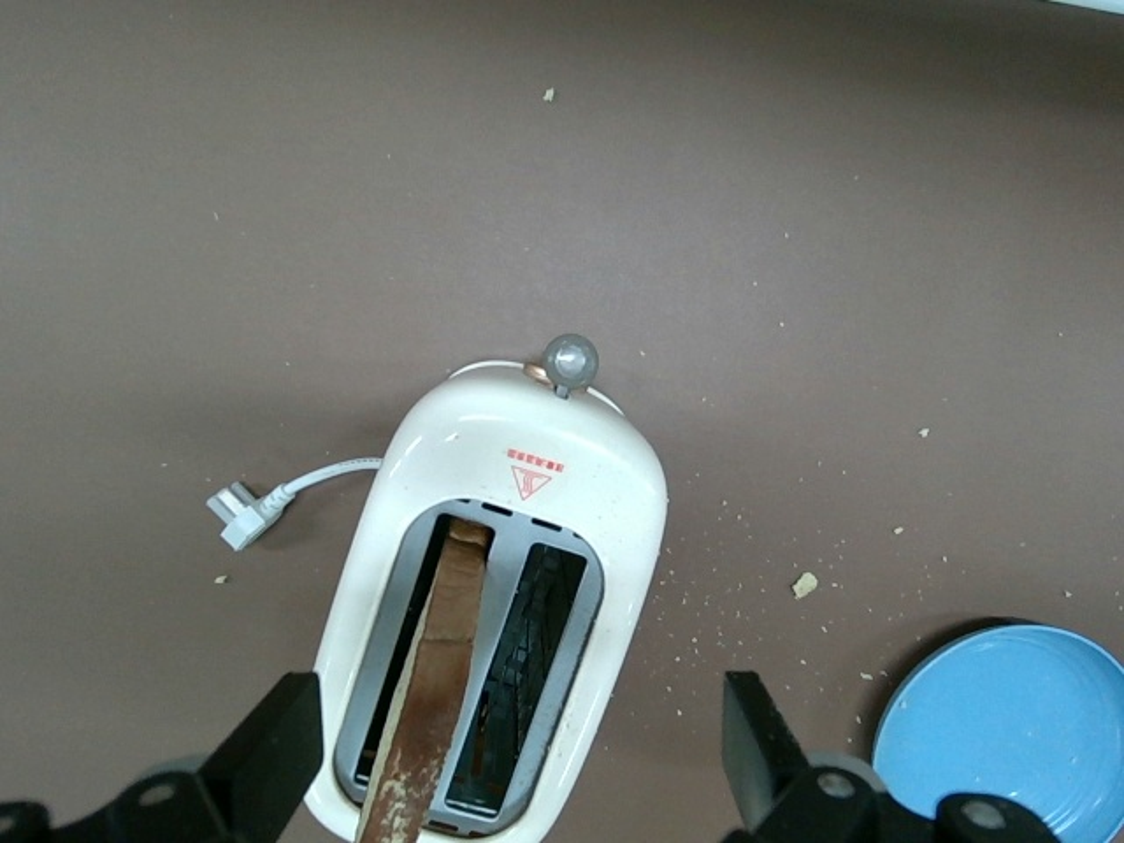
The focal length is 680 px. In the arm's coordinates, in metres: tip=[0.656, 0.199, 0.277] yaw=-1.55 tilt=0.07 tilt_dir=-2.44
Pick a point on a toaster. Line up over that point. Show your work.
Toaster: pixel (527, 475)
Spot straight below the gripper: (530, 534)
Gap right in the image ≈ 0.001 m
Gap up in the image ≈ 0.027 m
Image right, in the arm's axes = (cos(yaw), sin(yaw)) = (cos(-1.55), sin(-1.55)) = (0.021, -1.000)
Image up, in the arm's axes = (-sin(yaw), cos(yaw)) = (1.000, 0.021)
Move = gap right · image right + gap up · image up = 0.001 · (0.021, -1.000) + 0.027 · (1.000, 0.021) = (0.027, 0.000) m
New position = tip + move = (0.656, 0.199) + (0.027, 0.000) = (0.683, 0.199) m
Distance to move = √(0.027² + 0.000²) = 0.027 m
Already lined up (within 0.02 m)? 0.027 ≥ 0.02, so no
